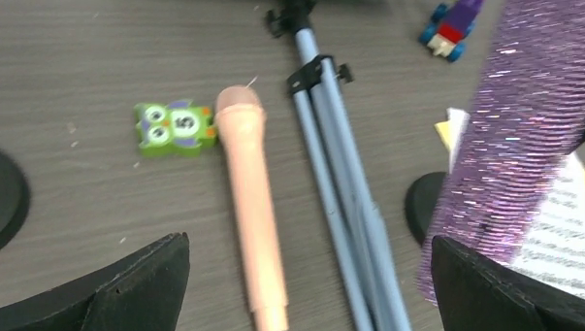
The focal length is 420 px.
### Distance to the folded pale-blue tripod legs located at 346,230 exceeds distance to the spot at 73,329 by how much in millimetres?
322

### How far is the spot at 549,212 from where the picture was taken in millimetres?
506

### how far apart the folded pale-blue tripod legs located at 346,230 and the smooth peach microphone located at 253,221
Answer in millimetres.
97

